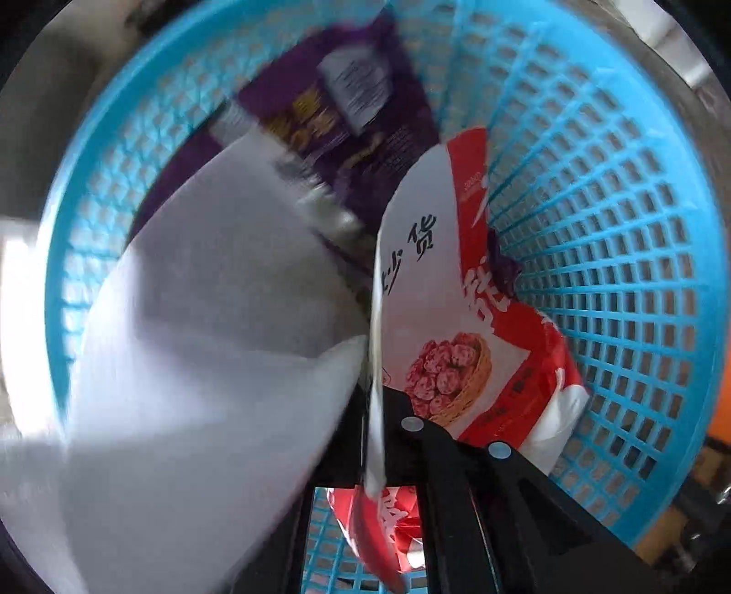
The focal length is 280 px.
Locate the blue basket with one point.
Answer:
(640, 229)

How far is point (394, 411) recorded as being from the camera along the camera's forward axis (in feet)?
0.286

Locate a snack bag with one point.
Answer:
(439, 329)

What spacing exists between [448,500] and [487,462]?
0.063ft

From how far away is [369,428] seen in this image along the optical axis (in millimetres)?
82

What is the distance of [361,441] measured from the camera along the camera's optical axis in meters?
0.080

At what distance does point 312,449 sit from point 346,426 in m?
0.016

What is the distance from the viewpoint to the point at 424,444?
0.236 ft

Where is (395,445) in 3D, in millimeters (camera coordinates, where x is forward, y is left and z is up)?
(76, -10, -43)

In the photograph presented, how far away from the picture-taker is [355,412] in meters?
0.091

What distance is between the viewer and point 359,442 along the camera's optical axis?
0.263 feet

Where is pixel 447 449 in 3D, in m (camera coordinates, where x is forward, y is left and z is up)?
(0.069, -0.024, -0.042)

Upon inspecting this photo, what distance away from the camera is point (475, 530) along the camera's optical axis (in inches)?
1.63

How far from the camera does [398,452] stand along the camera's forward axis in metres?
0.075

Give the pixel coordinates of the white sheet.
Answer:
[206, 343]
